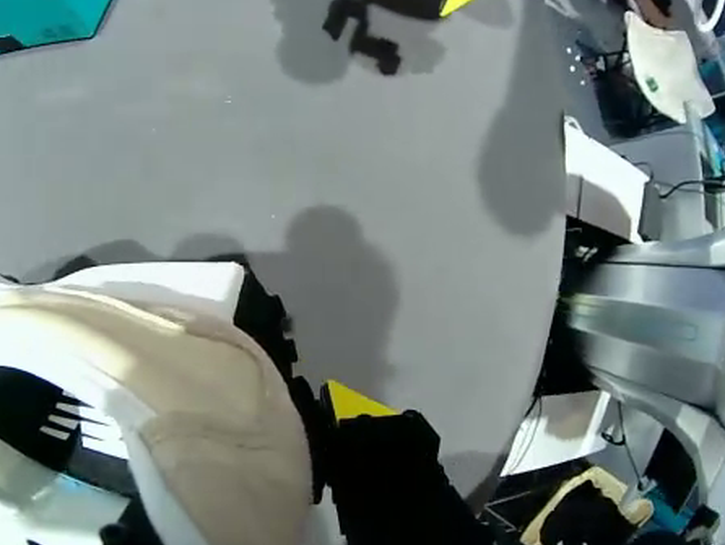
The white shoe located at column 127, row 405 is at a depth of 0.055 meters.
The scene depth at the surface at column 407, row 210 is 0.338 meters.
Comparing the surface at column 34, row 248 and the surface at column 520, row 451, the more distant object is the surface at column 520, row 451.
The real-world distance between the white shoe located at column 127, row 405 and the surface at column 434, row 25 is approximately 0.451 meters.
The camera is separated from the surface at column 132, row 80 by 0.258 meters.
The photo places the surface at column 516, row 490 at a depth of 1.246 meters.
